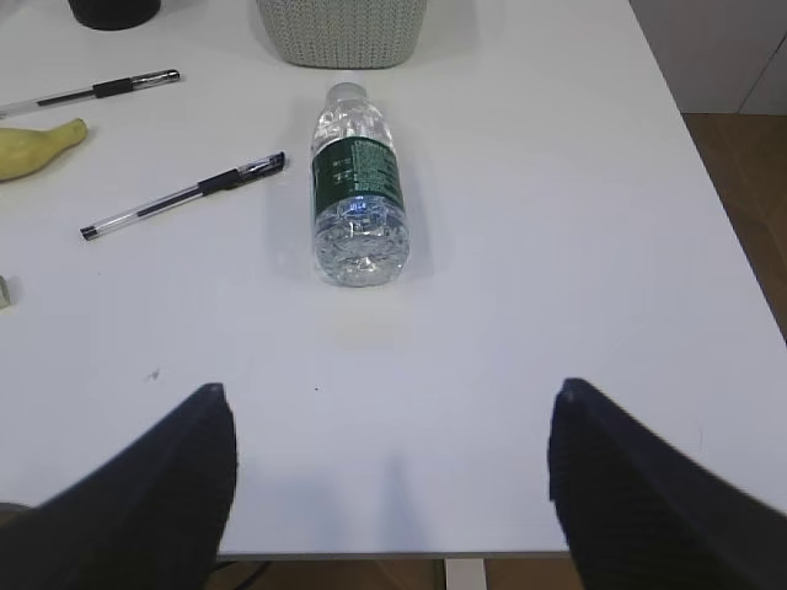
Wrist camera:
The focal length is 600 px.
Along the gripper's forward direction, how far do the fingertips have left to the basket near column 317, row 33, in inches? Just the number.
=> 17.1
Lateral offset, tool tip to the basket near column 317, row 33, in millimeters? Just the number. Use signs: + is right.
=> -50
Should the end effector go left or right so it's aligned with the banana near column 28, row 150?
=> left
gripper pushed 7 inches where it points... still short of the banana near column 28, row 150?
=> yes
